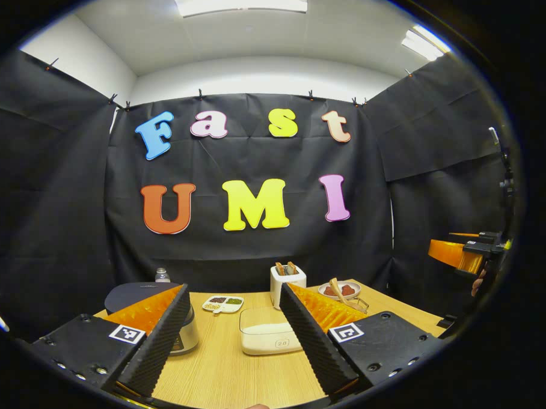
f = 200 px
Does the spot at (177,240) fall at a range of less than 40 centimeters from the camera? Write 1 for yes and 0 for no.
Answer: 0
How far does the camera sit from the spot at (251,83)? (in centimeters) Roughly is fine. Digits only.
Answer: 123
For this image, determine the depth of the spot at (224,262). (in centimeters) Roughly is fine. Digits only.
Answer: 90
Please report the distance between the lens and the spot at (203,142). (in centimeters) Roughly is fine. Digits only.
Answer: 99
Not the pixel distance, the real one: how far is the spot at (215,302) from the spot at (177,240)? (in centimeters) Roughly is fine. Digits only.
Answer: 41
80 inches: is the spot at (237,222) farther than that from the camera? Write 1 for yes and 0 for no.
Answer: 0
